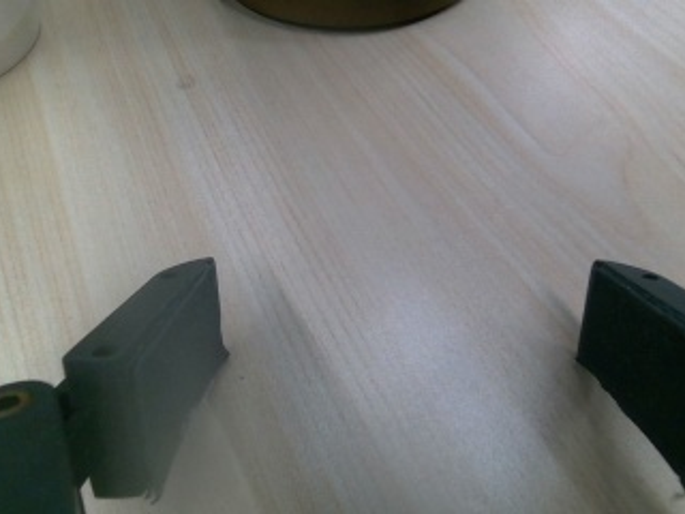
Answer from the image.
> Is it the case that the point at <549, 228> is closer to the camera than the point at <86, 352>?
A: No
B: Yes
A
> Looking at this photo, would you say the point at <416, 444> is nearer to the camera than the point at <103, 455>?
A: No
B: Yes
A
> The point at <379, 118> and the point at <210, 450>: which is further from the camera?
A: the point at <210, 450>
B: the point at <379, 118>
B
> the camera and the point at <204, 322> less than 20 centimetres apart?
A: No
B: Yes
B
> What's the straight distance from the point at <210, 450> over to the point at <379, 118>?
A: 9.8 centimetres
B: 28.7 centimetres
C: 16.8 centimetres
A
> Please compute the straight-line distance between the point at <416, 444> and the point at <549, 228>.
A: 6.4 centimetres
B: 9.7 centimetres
A
